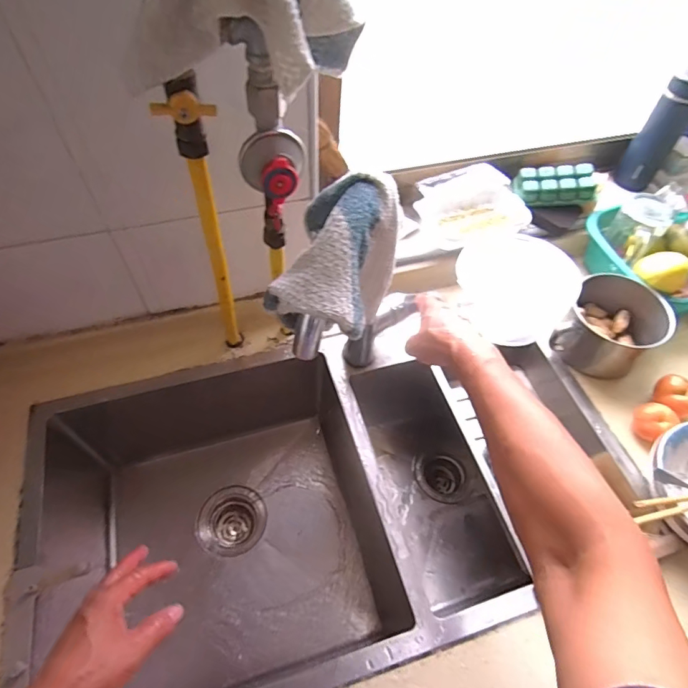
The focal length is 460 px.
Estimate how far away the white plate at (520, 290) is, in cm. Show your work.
Edges: (457, 280), (583, 280)
Real size ≈ 20.7 cm
Apparent size = 583 - 457 = 126 px
Depth = focal length × real size / apparent size = 460 × 20.7 / 126 = 75.6 cm
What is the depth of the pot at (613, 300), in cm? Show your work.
Edges: (641, 283), (586, 376)
Real size ≈ 16.7 cm
Apparent size = √((641 - 586)² + (376 - 283)²) = 108 px
Depth = focal length × real size / apparent size = 460 × 16.7 / 108 = 71.1 cm
